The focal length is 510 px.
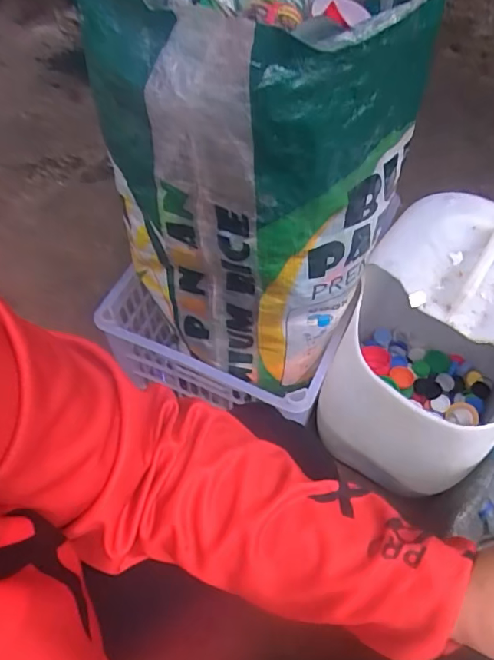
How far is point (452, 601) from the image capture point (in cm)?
23.8

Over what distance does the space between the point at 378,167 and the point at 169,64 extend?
7.35 inches

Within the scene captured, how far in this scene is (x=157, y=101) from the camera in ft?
1.28

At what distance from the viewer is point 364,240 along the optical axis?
51.2 cm

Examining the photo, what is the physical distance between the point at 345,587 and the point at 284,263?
30.8cm

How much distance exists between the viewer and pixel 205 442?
1.010 feet

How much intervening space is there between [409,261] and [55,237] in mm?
729

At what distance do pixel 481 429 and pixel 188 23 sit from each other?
0.45 meters

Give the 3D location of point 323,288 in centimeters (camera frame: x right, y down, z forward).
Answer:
(8.1, -4.1, 53.4)

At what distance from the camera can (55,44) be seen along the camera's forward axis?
48.47 inches

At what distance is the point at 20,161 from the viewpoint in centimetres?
111.0

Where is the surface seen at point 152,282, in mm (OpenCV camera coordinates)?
(-104, -50, 591)

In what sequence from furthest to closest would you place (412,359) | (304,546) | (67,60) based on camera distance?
1. (67,60)
2. (412,359)
3. (304,546)

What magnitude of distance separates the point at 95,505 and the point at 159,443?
47 millimetres

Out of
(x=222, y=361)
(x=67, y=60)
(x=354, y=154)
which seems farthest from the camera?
(x=67, y=60)

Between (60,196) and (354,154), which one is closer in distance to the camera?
(354,154)

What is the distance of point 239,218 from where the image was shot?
0.45 metres

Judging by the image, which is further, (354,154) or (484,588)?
(354,154)

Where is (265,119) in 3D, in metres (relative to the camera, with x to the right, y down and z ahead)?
(0.013, -0.138, 0.356)

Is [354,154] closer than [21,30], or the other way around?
[354,154]

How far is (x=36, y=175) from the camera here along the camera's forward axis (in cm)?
109.9

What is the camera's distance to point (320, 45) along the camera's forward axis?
32.9 cm

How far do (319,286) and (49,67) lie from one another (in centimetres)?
100.9
